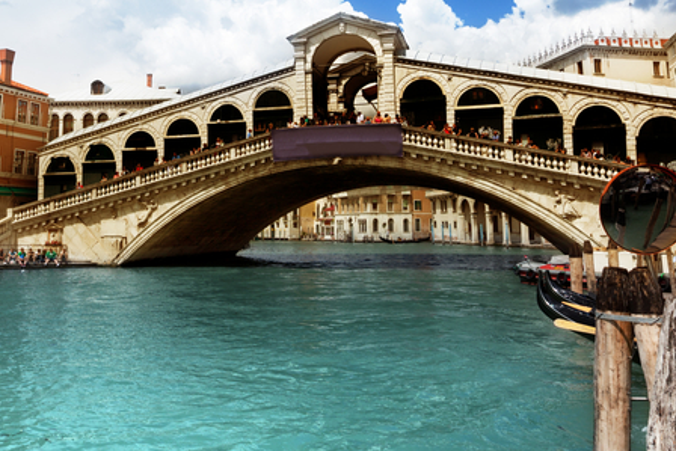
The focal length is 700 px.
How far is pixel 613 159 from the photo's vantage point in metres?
24.3

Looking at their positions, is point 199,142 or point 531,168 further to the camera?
point 199,142

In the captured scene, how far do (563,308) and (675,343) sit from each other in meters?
13.0

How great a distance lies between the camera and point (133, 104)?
1764 inches

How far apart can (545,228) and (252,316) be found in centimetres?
1227

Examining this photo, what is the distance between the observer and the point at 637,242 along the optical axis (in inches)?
232

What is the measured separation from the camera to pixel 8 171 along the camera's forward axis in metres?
32.0

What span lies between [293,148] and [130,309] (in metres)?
9.64

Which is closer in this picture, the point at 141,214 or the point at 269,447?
the point at 269,447

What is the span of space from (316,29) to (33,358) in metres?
20.6

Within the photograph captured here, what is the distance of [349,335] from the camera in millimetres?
13909

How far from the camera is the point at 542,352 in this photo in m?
12.7

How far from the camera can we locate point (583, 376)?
10.9 m

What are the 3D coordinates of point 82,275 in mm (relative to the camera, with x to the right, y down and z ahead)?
(-9437, 1795, 25311)

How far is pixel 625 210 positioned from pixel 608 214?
15cm

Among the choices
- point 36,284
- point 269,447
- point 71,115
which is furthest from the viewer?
point 71,115

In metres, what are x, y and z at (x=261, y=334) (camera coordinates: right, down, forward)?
(-1.54, 2.02, 13.93)

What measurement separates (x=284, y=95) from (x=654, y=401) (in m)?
29.2

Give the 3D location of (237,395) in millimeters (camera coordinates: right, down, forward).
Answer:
(-1296, 2064, 9051)

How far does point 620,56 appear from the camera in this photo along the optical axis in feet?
160

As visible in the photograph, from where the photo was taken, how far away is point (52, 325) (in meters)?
14.1

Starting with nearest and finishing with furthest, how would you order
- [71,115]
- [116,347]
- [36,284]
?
1. [116,347]
2. [36,284]
3. [71,115]
